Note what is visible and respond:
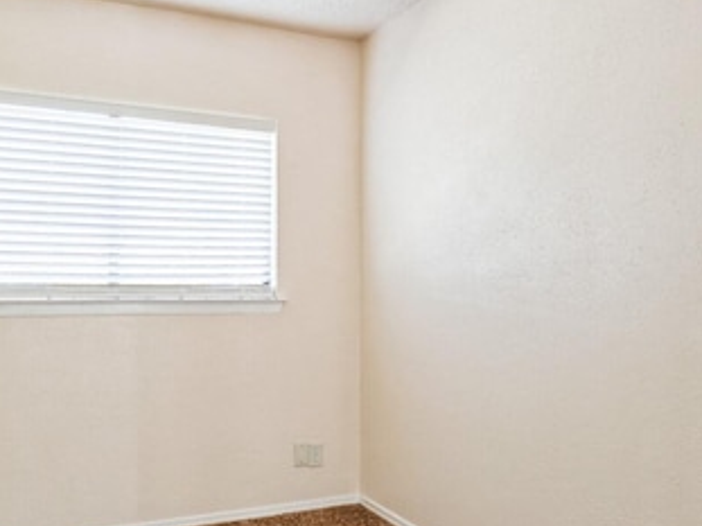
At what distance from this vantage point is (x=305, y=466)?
10.9 ft

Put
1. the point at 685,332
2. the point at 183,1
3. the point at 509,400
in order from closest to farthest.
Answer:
1. the point at 685,332
2. the point at 509,400
3. the point at 183,1

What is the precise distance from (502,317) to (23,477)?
210 centimetres

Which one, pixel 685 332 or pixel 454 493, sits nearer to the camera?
pixel 685 332

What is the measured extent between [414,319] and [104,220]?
4.78ft

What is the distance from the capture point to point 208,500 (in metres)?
3.11

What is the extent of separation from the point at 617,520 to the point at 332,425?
1648 millimetres

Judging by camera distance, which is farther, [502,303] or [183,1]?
[183,1]

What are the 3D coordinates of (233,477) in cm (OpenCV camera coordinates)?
(-57, 104, 316)

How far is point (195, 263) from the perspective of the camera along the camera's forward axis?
3.17 metres

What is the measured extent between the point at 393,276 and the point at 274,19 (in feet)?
4.40

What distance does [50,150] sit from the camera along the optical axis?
2895 mm

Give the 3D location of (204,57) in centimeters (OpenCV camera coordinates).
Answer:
(-69, -95, 321)

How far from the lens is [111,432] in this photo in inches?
115

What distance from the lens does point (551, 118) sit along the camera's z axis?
235 cm

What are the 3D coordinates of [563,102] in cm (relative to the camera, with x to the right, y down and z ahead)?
(69, -52, 230)

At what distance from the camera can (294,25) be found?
3.36m

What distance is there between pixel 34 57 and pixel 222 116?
83 cm

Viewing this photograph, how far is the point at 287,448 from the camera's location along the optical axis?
130 inches

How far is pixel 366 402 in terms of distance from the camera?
135 inches

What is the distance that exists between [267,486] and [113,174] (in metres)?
1.64

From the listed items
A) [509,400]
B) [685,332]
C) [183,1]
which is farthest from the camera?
[183,1]
